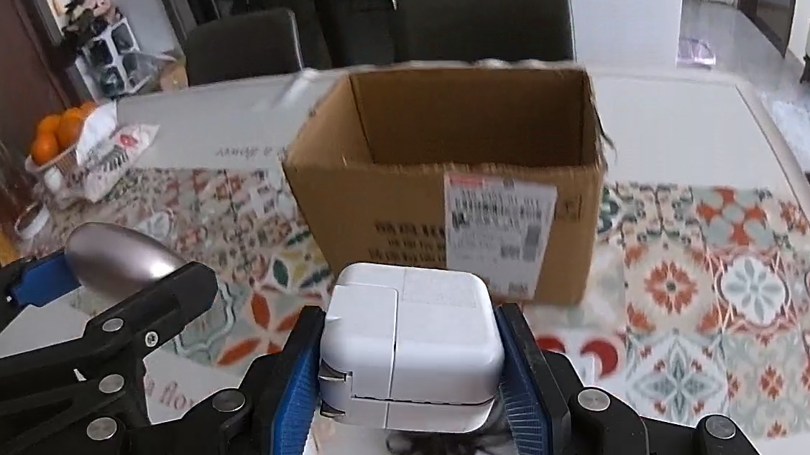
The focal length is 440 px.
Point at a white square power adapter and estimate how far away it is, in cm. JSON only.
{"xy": [413, 345], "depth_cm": 9.5}
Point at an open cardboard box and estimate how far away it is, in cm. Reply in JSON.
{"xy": [445, 198], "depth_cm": 30.3}
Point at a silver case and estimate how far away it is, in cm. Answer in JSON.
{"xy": [118, 263], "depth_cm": 13.8}
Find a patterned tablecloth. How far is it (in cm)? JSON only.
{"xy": [726, 284], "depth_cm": 33.6}
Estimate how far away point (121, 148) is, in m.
0.69
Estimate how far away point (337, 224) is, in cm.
35.9
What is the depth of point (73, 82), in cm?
181.0
